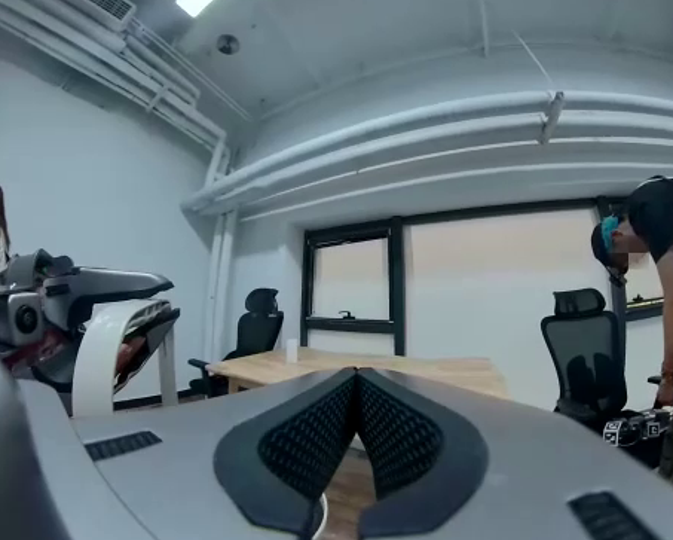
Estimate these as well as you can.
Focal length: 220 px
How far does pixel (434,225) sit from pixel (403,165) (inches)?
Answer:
21.6 inches
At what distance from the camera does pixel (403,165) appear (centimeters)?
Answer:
133.3 centimeters
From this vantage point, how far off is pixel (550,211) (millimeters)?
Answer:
1170 millimeters
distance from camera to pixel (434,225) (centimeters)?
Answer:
161.1 centimeters
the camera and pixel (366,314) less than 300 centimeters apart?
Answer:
Yes
